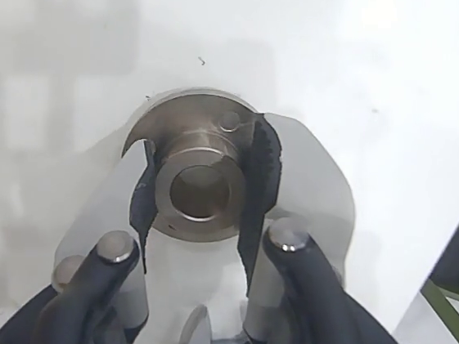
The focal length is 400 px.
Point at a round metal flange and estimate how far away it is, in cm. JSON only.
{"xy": [200, 133], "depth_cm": 12.5}
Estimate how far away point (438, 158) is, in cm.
13.7
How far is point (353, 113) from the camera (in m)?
0.135
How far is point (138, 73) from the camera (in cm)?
13.7
